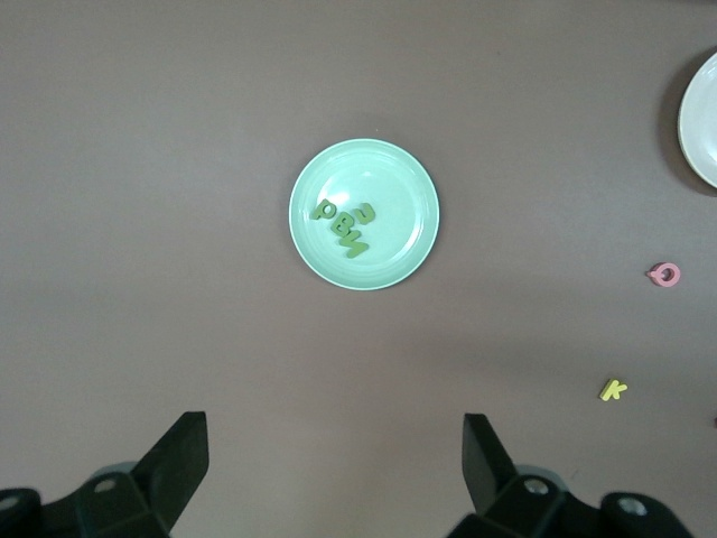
**Question:** width of the green plate at (364, 198)? Round it. Don't use digits.
**Answer:** Eight inches.

**Question:** From this vantage point, how far off is the green plate at (364, 198)? Round it. Don't use digits.
**Answer:** Twenty-three inches.

